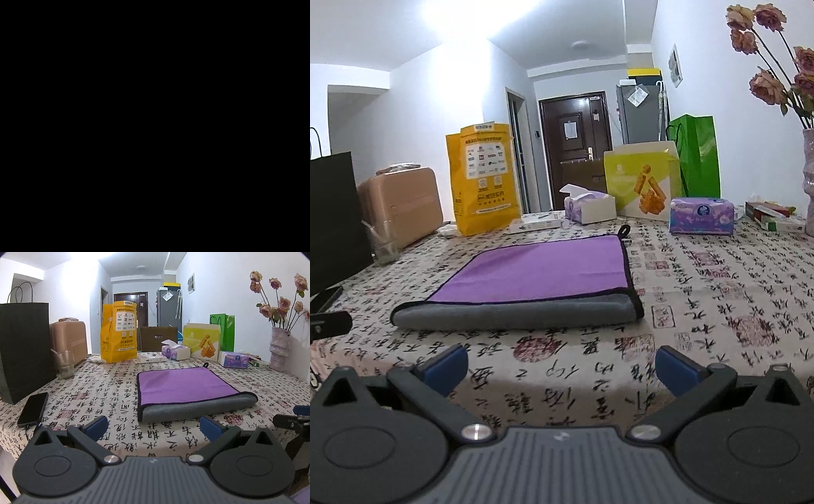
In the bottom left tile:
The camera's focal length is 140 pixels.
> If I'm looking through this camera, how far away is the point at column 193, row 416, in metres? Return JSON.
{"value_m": 0.28}
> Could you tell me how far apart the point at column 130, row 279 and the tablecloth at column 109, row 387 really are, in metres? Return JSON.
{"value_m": 4.88}
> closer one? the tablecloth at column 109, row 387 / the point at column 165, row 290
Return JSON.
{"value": "tablecloth at column 109, row 387"}
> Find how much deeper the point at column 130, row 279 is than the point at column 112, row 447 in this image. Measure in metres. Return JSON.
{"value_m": 3.68}
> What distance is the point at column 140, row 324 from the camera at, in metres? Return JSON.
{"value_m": 4.83}
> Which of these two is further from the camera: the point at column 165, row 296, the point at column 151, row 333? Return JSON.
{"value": "point at column 165, row 296"}
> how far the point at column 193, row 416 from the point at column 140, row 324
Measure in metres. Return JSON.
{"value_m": 5.03}
